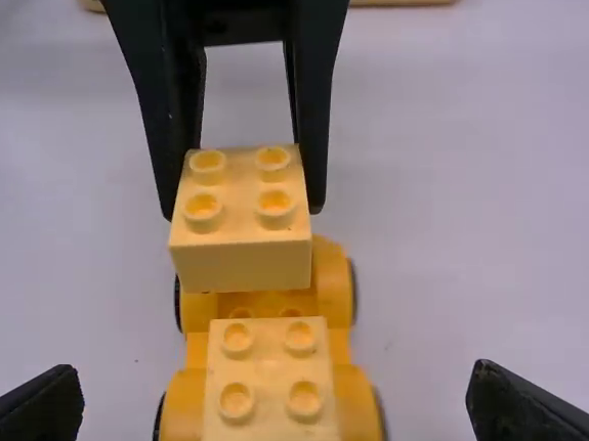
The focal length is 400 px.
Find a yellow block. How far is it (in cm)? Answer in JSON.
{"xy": [241, 265], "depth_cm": 9.4}
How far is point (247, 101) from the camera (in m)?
0.27
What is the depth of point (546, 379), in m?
0.14
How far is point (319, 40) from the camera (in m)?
0.10
